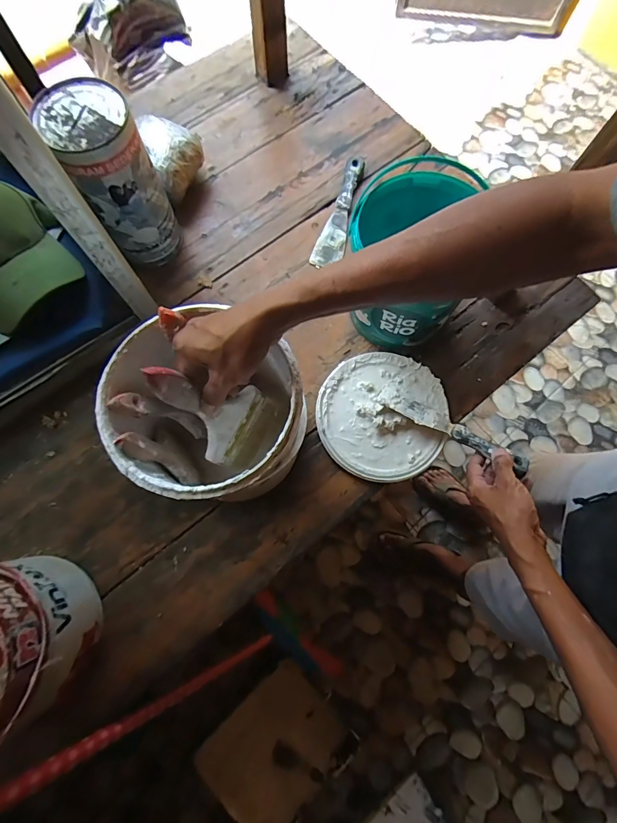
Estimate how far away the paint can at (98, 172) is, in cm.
50.8
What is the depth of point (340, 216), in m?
0.600
